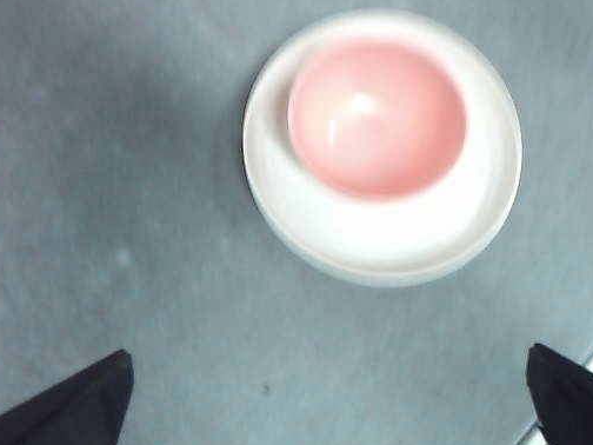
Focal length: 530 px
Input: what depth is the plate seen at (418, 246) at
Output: 383 mm
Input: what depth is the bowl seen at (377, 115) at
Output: 404 mm
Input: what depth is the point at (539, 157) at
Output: 409 mm
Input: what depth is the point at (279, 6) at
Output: 428 mm
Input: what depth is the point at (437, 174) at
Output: 355 mm
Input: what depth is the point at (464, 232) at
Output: 382 mm
